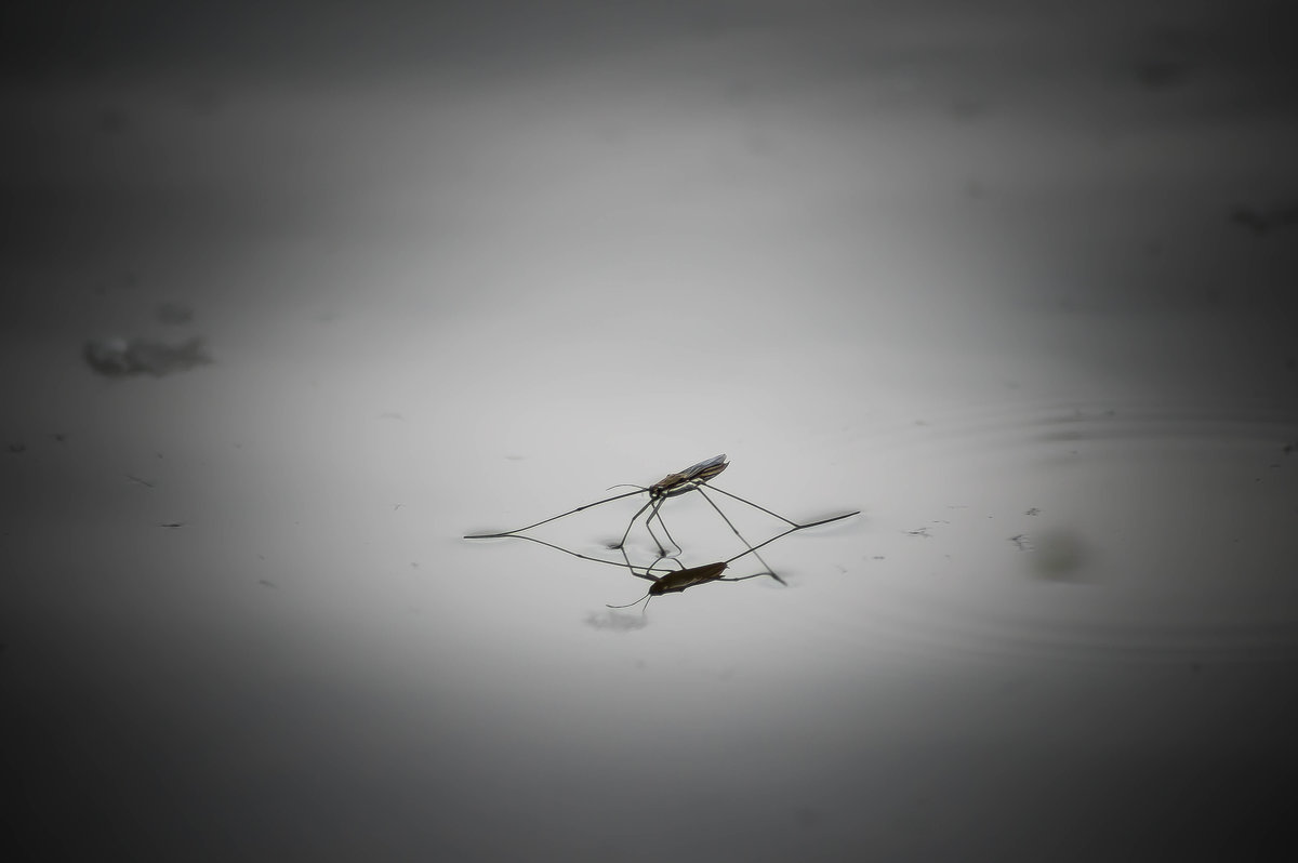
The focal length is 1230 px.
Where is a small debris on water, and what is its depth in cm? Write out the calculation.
Location: (143, 356)
Opposite edges: (84, 356), (210, 358)
Span in pixels = √((210 - 84)² + (358 - 356)²) = 126 px
Actual span ≈ 1.6 cm
Depth = focal length · actual span / span in pixels = 1230 · 1.6 / 126 = 15.6 cm
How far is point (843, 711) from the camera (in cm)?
10.9
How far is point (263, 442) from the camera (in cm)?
14.3
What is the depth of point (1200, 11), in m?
0.187
